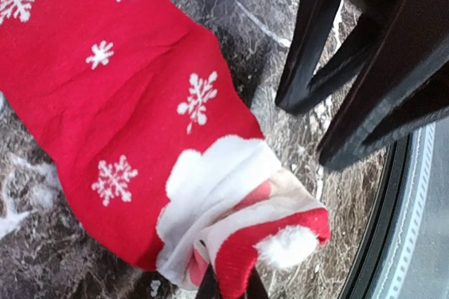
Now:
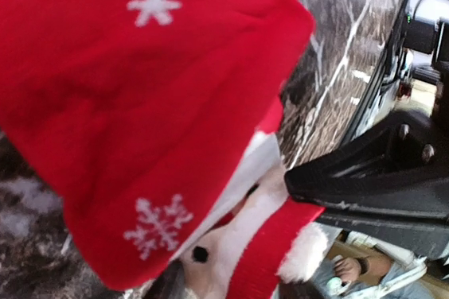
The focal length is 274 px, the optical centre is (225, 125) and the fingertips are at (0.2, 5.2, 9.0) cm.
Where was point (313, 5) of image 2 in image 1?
[258, 10]
